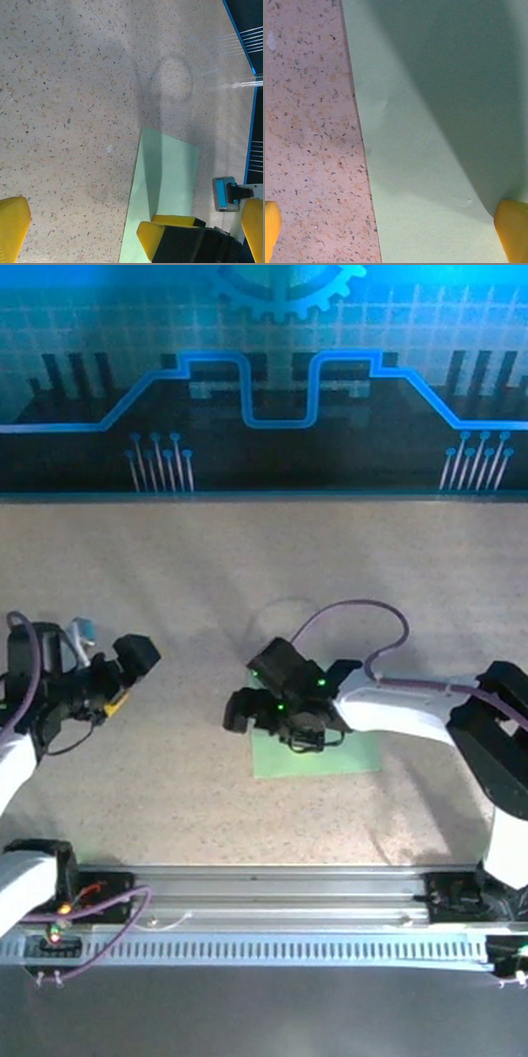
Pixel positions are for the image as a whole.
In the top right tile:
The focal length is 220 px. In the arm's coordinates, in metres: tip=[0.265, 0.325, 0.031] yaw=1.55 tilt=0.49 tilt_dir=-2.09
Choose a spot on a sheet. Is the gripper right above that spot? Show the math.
Sheet: at (444, 135)
Going straight down, the gripper lands at: (404, 191)
Gap right in the picture ~ 0.018 m
Gap up in the picture ~ 0.031 m
Picture right, in the arm's axes = (cos(yaw), sin(yaw)) = (cos(1.55), sin(1.55)) = (0.021, 1.000)
Picture up, in the arm's axes = (-sin(yaw), cos(yaw)) = (-1.000, 0.021)
Move = gap right * picture right + gap up * picture up = 0.018 * (0.021, 1.000) + 0.031 * (-1.000, 0.021) = (-0.031, 0.019) m
Goal = tip + move = (0.265, 0.325) + (-0.031, 0.019) = (0.234, 0.344) m
Distance to move = sqrt((-0.031)**2 + 0.019**2) = 0.036 m
Lined up (within 0.02 m)? 0.036 >= 0.02, so no
